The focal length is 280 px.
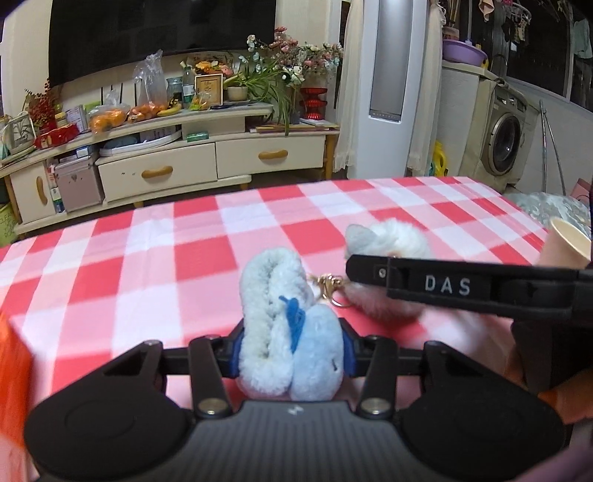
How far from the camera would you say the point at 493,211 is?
353 mm

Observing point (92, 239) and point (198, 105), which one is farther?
point (198, 105)

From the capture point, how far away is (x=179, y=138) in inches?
41.01

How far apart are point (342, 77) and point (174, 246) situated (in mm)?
1263

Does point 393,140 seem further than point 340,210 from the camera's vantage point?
Yes

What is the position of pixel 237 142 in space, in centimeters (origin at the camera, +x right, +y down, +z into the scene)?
(-24.7, -49.9, 108.8)

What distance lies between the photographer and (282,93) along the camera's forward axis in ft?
3.621

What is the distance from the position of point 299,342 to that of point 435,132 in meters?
1.481

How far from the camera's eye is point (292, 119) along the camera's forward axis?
47.05 inches

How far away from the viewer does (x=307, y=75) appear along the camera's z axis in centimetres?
117.5

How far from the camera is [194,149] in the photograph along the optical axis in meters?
1.030

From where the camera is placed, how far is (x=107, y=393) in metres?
0.057

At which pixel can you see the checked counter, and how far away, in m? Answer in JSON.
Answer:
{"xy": [148, 260], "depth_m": 0.221}

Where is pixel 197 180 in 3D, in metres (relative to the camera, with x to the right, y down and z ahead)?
(-0.422, -0.341, 1.116)

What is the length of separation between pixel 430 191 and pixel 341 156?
100.1cm

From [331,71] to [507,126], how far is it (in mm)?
1241

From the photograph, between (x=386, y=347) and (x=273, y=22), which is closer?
(x=386, y=347)

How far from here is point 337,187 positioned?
35.6 centimetres

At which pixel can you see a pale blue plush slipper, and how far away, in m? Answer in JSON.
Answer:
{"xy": [289, 334], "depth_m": 0.114}
